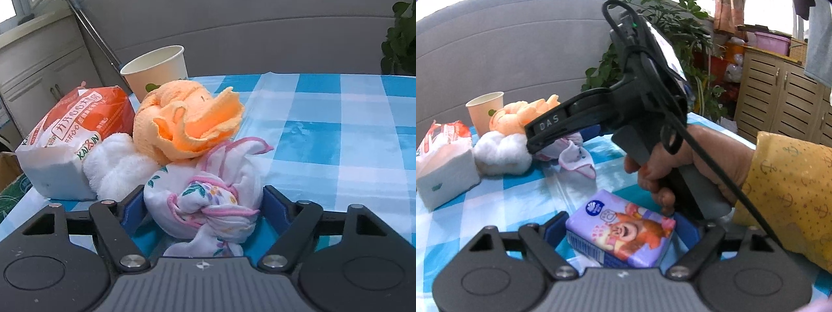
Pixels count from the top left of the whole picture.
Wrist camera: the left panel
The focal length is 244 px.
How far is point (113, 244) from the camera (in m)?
0.064
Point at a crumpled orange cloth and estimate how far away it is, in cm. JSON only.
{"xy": [186, 121], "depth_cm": 14.1}
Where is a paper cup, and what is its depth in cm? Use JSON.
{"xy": [156, 72], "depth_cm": 21.7}
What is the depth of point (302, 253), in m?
0.061
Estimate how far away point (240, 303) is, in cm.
4.2
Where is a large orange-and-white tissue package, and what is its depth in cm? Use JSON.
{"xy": [69, 147], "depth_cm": 18.2}
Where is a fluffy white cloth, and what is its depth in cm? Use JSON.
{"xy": [115, 166], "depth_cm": 16.8}
